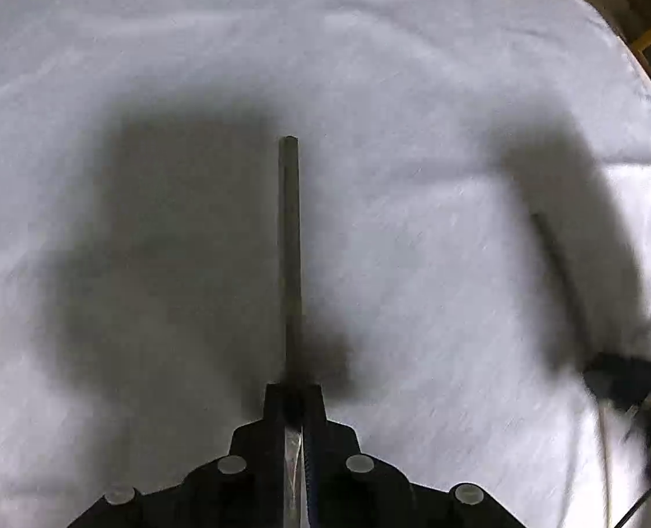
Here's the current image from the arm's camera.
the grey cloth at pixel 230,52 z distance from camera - 0.13 m
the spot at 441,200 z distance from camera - 0.14 m
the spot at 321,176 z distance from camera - 0.13 m
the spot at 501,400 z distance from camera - 0.13 m
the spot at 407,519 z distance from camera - 0.06 m
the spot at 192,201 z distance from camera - 0.12 m
